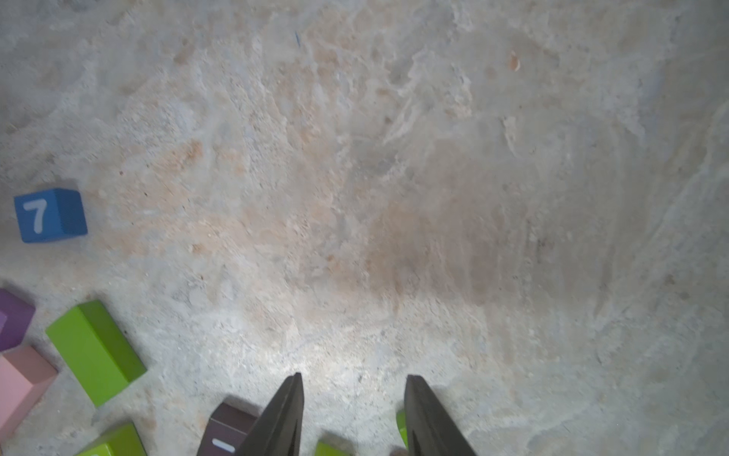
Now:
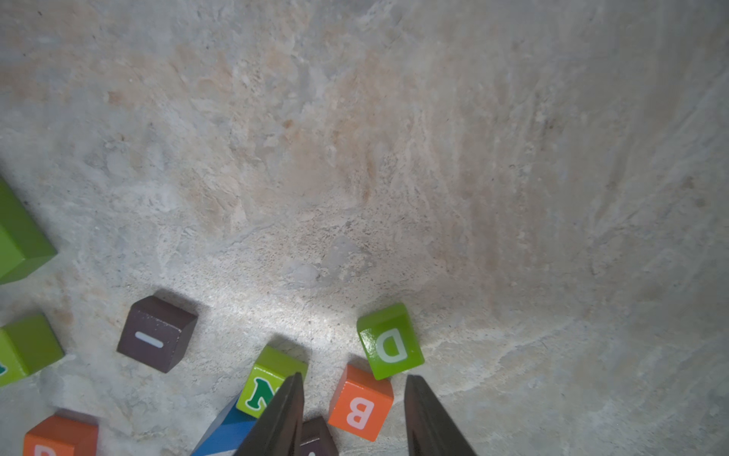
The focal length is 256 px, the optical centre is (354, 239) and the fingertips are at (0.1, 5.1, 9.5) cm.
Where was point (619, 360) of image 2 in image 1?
[639, 439]
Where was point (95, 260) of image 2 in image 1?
[176, 375]
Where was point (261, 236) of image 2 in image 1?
[311, 347]
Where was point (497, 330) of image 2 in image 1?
[521, 416]
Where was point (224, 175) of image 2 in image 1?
[281, 300]
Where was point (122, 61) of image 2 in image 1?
[203, 222]
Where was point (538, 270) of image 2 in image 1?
[550, 361]
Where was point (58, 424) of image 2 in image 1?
out of view
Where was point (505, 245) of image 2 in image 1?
[518, 342]
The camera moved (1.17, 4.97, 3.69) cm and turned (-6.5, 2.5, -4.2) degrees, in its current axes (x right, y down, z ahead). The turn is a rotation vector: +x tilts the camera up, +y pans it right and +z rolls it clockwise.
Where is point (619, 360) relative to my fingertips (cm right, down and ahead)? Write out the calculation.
Match in image 1: (639, 439)
Lens distortion: small, but non-square pixels can throw off triangulation
Estimated depth: about 15.8 cm
Right of the camera: about 16.5 cm
Down from the camera: about 7.0 cm
From the fingertips = (right, down, depth) - fingertips = (16.5, 7.0, 15.8) - (0.1, 5.1, 9.5) = (16.4, 1.9, 6.3) cm
Between the fingers? no
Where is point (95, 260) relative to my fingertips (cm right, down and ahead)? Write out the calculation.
Match in image 1: (176, 375)
Lens distortion: small, but non-square pixels can throw off triangulation
Estimated depth: about 15.3 cm
Right of the camera: about -15.5 cm
Down from the camera: about 1.1 cm
From the fingertips = (right, down, depth) - fingertips = (-15.5, 1.1, 15.3) - (0.1, 5.1, 9.5) = (-15.6, -4.0, 5.8) cm
Between the fingers? no
